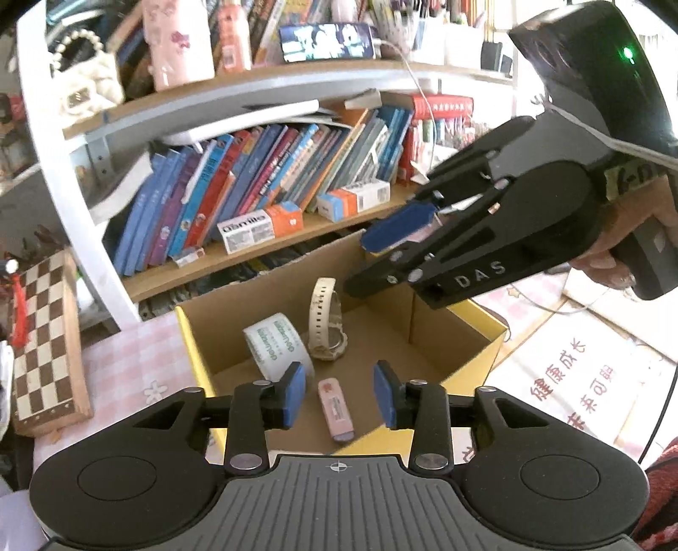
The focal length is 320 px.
- closer to camera (the point at 610,265 vs the pink checked tablecloth at 126,360): The point at 610,265.
- farther one between the point at 454,98 and the cardboard box at 456,334: The point at 454,98.
- depth reading for the pink USB stick at 335,409: 30 cm.
- deeper of the point at 464,453 and the point at 73,242: The point at 73,242.
- sensor-to-point at 374,348 distance: 38 cm.
